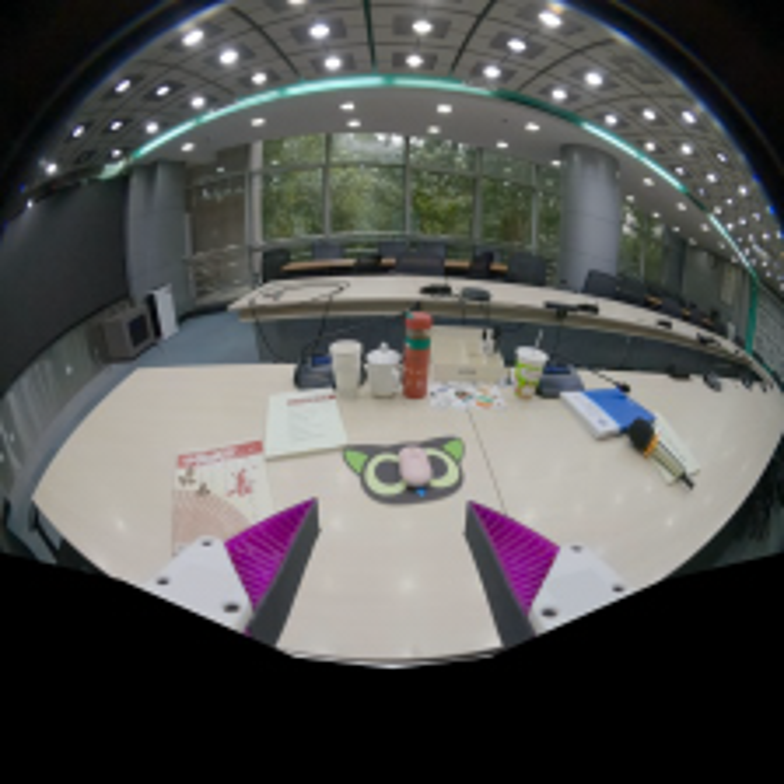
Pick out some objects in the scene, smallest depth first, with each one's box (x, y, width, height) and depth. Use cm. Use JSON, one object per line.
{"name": "red white paper booklet", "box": [172, 441, 101, 112], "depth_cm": 49.5}
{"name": "pink computer mouse", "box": [399, 448, 31, 38], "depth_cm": 56.8}
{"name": "cat-shaped mouse pad", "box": [343, 438, 123, 66], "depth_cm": 59.5}
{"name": "white notebook", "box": [266, 388, 80, 70], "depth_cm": 69.5}
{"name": "red thermos bottle", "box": [402, 312, 28, 87], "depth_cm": 72.0}
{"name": "white lidded mug", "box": [329, 340, 31, 59], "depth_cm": 73.6}
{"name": "white paper cup", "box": [514, 346, 36, 53], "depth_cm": 74.3}
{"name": "blue book", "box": [584, 388, 70, 42], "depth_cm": 74.7}
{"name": "white lidded mug", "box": [364, 343, 38, 53], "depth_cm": 76.1}
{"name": "sticker sheet", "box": [430, 382, 78, 28], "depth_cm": 83.4}
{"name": "beige box", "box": [430, 326, 78, 59], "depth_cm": 91.3}

